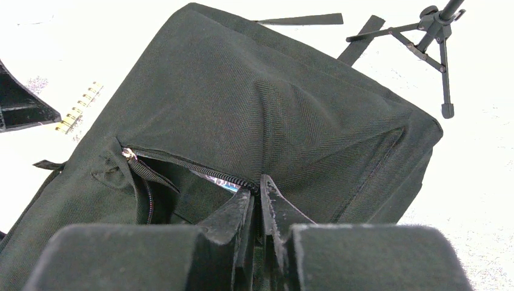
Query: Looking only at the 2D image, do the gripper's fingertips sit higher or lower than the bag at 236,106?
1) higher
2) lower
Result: 2) lower
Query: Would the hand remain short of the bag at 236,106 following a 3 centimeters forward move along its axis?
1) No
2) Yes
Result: 2) Yes
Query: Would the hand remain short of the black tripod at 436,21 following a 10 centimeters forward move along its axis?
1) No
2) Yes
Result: 2) Yes
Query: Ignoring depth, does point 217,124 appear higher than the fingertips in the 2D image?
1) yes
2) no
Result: 1) yes
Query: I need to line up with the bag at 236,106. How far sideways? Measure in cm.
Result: 1.5 centimeters left.
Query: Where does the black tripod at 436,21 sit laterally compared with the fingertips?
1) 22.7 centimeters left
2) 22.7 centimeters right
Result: 2) 22.7 centimeters right
